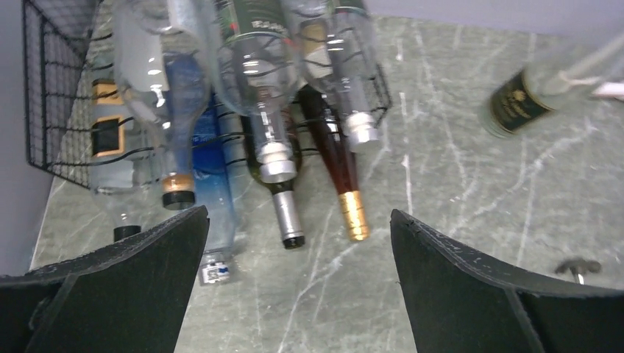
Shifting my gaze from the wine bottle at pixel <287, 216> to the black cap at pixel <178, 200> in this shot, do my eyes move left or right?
left
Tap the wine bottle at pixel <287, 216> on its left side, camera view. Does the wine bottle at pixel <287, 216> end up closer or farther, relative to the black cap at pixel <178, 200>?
farther
